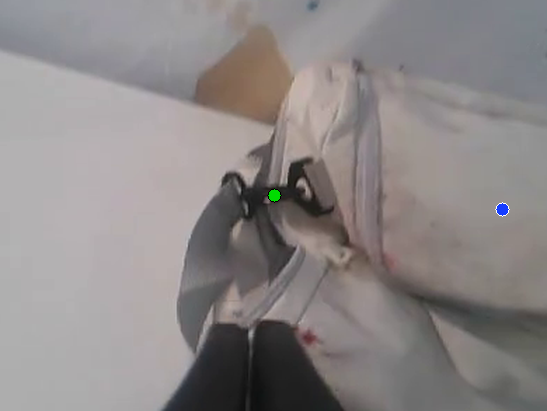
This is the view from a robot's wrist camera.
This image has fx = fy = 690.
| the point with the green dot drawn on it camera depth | 560 mm |
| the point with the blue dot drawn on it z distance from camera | 535 mm |
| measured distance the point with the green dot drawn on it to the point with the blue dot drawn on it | 176 mm |
